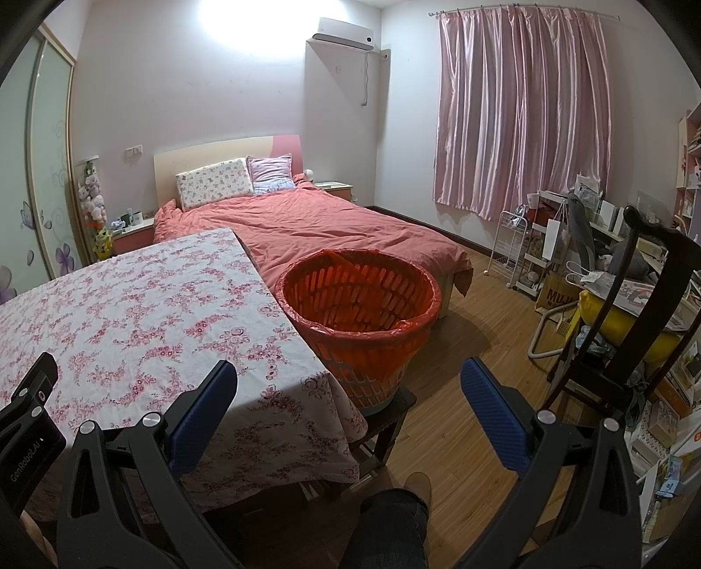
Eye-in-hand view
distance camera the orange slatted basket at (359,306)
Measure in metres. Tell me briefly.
Depth: 0.61 metres.
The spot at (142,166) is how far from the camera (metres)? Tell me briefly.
Roughly 1.70 metres.
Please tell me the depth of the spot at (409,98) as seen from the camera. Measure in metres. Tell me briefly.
Somewhere near 2.54 metres.
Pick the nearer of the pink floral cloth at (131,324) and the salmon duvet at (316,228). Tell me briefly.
Should be the pink floral cloth.
